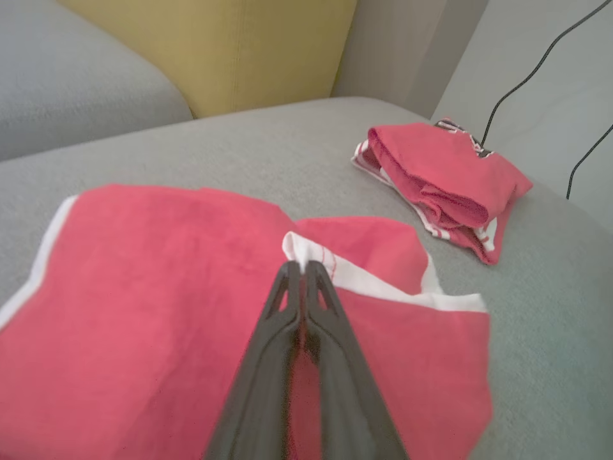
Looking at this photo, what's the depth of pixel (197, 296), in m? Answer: 0.114 m
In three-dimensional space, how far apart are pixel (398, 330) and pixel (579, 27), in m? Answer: 0.826 m
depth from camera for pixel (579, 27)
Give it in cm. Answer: 60.4 cm
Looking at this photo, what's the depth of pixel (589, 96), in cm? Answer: 63.3 cm
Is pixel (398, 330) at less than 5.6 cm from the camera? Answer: no
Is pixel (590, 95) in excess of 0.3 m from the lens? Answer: yes
